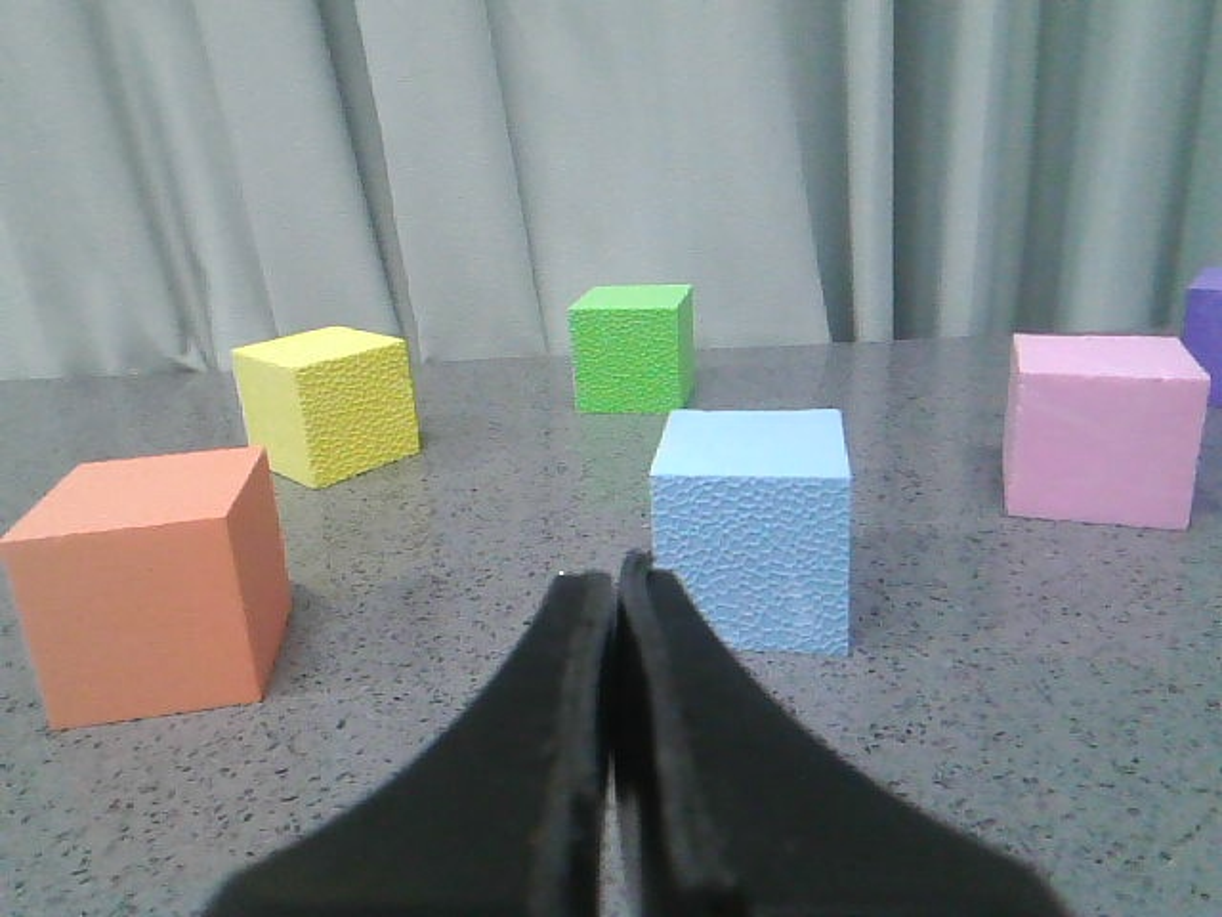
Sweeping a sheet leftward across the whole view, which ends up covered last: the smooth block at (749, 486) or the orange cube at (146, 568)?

The orange cube.

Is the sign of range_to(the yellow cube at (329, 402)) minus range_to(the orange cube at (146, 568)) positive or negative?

Positive.

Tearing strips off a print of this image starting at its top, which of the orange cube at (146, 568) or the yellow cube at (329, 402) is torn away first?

The yellow cube.

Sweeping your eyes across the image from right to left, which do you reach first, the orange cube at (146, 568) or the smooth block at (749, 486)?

The smooth block.

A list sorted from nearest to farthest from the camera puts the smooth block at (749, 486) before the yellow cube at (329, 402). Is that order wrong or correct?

Correct.

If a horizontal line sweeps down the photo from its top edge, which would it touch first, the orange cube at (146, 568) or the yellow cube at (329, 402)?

The yellow cube.

